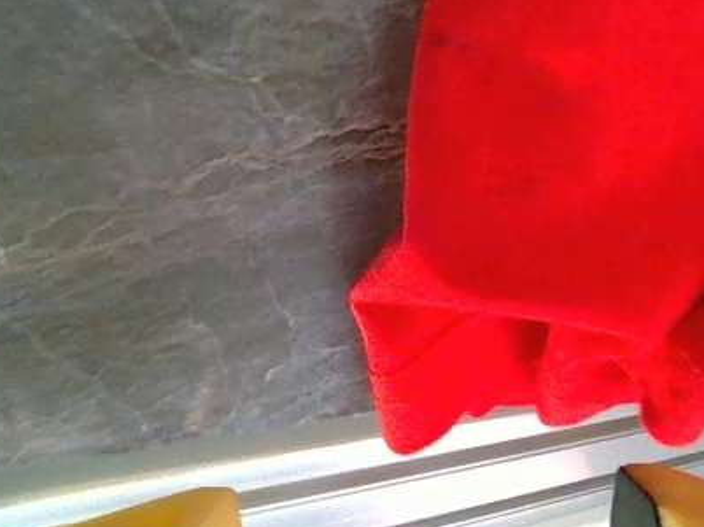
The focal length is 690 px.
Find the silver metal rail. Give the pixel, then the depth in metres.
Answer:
(302, 480), 0.152 metres

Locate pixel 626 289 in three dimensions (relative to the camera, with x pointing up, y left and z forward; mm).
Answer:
(-4, -46, 113)

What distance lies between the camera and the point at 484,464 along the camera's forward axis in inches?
6.97

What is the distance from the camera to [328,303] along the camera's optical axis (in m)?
0.118

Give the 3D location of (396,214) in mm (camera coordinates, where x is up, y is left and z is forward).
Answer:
(8, -7, 110)

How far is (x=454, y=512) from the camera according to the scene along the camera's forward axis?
18.9 centimetres

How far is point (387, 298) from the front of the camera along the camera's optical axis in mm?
112

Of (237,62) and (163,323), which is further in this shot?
(163,323)

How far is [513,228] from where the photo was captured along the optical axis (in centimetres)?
10.5

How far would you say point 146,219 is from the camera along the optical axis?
0.096 meters

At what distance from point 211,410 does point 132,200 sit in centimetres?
4.8

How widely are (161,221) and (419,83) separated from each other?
4.0 cm

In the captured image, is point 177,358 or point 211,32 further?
point 177,358

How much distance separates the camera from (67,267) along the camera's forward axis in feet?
0.319

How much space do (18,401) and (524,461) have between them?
0.125 meters

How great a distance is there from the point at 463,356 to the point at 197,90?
0.223 feet

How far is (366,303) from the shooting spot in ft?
0.370
